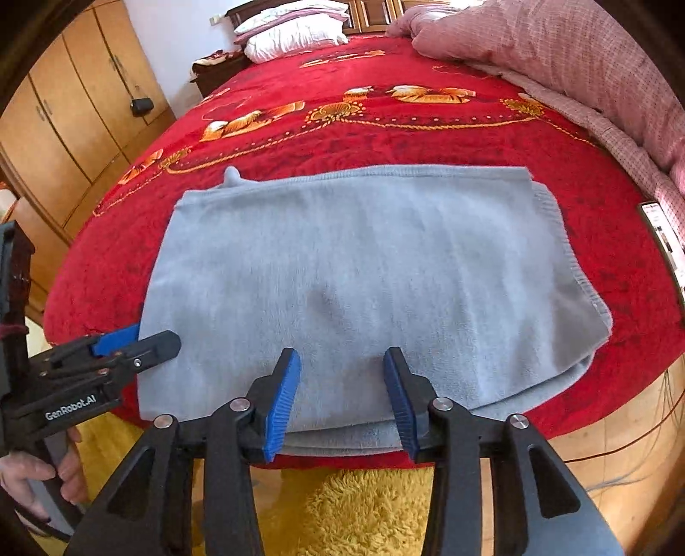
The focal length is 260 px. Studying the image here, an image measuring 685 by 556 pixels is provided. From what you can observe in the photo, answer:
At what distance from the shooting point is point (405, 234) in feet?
0.485

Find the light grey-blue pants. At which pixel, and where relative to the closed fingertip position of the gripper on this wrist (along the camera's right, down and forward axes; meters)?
(364, 273), offset (0.011, -0.044, 0.015)

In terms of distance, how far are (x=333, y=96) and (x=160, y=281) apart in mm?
372

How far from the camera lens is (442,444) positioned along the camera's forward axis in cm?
6.2

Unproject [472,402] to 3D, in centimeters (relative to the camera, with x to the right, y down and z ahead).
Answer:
(5.9, 5.3, 10.3)

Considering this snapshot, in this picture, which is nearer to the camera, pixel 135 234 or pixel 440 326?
pixel 440 326

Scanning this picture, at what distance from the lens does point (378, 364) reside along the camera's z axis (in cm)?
12.2

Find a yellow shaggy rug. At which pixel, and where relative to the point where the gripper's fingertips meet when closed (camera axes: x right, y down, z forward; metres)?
[364,509], offset (0.010, 0.076, -0.030)

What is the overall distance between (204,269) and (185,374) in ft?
0.251

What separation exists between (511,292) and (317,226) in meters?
0.122

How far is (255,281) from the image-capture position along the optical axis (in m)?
0.158

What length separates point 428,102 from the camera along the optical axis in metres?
0.284

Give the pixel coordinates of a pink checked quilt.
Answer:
(577, 56)

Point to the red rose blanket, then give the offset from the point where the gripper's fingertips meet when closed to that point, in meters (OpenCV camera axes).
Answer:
[385, 128], offset (0.046, -0.213, 0.123)

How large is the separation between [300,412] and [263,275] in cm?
8.5

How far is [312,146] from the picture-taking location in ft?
0.821

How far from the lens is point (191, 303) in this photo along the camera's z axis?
0.537ft

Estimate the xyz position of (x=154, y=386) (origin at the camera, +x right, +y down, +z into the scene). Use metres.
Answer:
(-0.134, 0.070, 0.143)

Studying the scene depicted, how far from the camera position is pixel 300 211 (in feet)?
0.568

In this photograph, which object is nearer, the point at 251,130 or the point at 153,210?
the point at 153,210

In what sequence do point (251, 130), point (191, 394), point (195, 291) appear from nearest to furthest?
point (191, 394) < point (195, 291) < point (251, 130)
